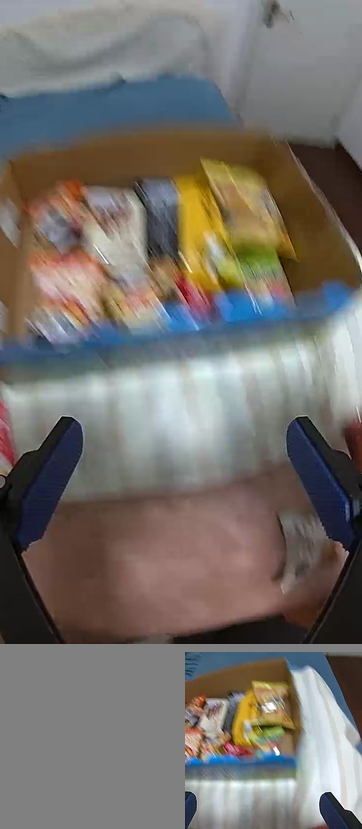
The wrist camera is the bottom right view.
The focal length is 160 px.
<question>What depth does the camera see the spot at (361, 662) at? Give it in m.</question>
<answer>1.597 metres</answer>
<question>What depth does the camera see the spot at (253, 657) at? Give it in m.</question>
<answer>1.057 metres</answer>
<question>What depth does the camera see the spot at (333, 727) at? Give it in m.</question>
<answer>0.352 metres</answer>
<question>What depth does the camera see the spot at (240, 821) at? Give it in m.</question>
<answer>0.302 metres</answer>
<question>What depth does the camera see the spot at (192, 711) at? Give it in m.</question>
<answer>0.399 metres</answer>
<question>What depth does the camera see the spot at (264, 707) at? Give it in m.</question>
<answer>0.360 metres</answer>
